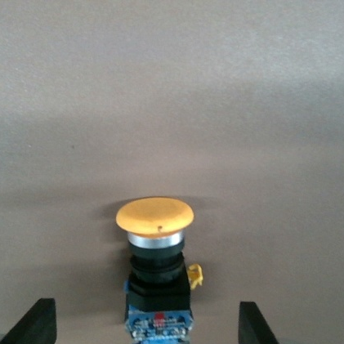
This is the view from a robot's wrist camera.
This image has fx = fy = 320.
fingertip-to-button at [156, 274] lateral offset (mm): right 5
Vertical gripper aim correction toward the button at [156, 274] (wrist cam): up
